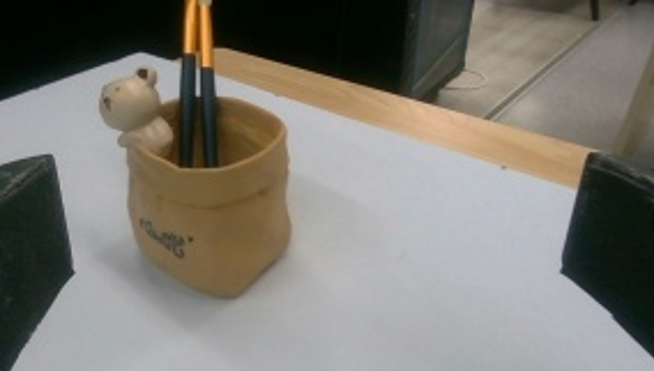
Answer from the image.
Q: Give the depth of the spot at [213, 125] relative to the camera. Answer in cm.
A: 23.6 cm
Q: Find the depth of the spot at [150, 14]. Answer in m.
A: 1.248 m
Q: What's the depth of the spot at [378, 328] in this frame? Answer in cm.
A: 23.4 cm
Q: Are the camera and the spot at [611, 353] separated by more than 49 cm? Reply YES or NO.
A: NO
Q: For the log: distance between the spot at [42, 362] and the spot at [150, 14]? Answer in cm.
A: 120.5 cm
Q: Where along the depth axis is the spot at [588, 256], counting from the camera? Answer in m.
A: 0.084 m
